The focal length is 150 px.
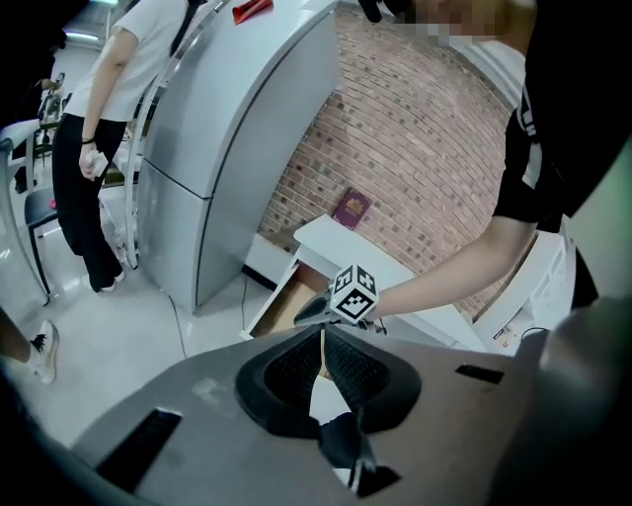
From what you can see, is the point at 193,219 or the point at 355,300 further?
the point at 193,219

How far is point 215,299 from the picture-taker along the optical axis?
80.3 cm

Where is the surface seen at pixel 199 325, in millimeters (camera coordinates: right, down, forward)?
(-635, 387, 630)

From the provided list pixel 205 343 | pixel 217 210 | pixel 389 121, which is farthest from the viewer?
pixel 389 121

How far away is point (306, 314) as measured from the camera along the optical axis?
1.077 ft

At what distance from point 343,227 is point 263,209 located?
19.53 inches

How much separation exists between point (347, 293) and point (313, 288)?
349 millimetres

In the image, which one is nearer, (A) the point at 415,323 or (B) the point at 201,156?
(B) the point at 201,156

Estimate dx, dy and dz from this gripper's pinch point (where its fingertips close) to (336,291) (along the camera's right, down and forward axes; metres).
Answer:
(0.025, 0.018, 0.165)

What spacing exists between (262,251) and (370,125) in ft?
3.589

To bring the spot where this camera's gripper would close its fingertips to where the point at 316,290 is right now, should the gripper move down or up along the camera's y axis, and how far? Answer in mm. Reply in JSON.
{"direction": "down", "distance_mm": 92}

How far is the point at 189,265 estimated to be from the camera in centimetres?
49.3

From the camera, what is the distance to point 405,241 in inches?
35.50

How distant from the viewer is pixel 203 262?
1.833ft

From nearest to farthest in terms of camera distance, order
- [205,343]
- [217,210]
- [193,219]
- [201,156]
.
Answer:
[201,156] < [193,219] < [217,210] < [205,343]

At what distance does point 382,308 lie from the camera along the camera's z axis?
0.944 feet

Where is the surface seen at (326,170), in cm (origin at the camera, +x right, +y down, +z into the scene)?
(4.6, -49.7, 82.8)

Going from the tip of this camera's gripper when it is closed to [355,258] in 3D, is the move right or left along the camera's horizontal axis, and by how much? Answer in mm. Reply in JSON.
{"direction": "right", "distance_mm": 117}

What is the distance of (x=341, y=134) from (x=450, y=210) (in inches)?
33.38

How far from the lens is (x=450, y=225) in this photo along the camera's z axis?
0.809m

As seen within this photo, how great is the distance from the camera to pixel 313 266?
465mm

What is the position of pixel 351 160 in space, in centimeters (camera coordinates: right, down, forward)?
(19.0, -54.5, 78.7)

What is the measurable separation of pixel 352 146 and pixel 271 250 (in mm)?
860

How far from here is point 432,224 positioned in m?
0.834

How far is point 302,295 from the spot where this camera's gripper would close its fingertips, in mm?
464

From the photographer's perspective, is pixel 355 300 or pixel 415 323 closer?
pixel 355 300

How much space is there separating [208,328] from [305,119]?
1213 millimetres
